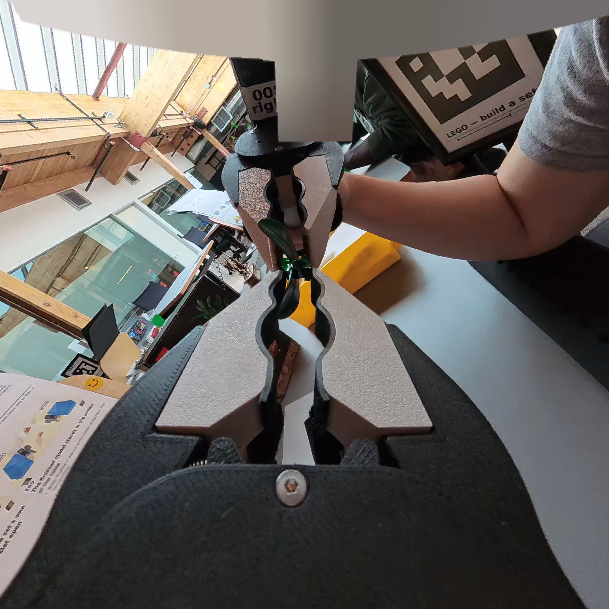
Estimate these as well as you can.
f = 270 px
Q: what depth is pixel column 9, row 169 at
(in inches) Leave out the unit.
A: 125.4
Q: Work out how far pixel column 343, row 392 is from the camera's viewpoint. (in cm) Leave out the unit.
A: 7.3
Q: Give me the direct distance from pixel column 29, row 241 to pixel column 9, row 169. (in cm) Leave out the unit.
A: 132.0
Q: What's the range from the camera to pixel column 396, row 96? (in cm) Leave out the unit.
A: 55.0
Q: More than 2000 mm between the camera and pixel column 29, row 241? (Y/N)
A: Y
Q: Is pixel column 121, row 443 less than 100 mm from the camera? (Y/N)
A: Y
